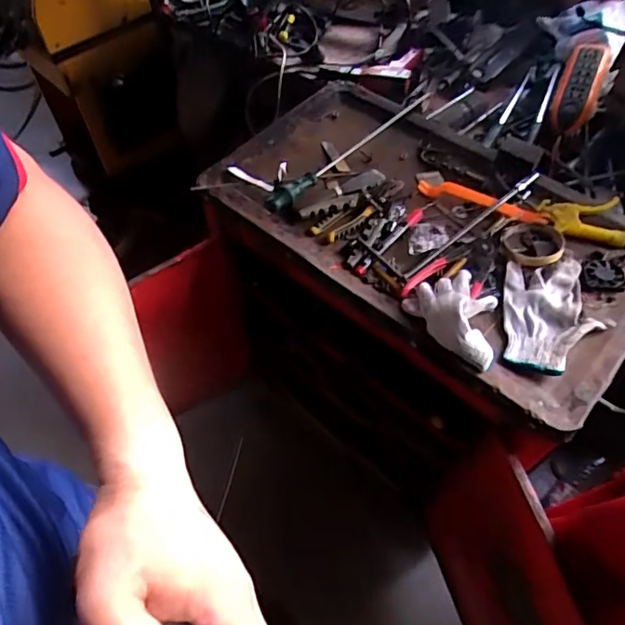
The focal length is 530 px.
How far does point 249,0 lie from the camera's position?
4.430 feet

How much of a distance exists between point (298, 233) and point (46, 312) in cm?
52.3

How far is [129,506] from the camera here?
27.6 cm

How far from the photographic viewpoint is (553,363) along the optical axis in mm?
664

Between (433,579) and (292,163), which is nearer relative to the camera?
(292,163)

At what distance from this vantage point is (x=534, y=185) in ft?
2.728

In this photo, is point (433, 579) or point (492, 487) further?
point (433, 579)

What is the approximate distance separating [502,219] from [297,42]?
853mm

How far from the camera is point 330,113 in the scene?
93.8cm

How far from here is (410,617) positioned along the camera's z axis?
123.0cm

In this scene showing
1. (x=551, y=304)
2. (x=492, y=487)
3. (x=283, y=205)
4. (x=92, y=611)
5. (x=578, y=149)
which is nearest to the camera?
(x=92, y=611)

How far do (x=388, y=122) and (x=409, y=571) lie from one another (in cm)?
99.0

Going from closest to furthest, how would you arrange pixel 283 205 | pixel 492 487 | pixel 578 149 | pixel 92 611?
pixel 92 611
pixel 283 205
pixel 492 487
pixel 578 149

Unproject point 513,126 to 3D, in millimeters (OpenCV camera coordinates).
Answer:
(416, -384, 1092)

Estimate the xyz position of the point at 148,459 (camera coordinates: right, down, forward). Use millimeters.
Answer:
(-93, 83, 296)

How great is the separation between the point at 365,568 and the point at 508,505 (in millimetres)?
542

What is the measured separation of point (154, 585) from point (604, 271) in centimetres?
72.3

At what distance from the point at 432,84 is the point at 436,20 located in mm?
201

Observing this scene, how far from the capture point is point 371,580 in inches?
49.95

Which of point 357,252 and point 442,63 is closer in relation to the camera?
point 357,252

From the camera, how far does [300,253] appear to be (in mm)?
775

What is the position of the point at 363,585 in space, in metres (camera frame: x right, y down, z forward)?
(0.121, 0.655, 1.273)

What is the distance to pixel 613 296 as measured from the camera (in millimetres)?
737
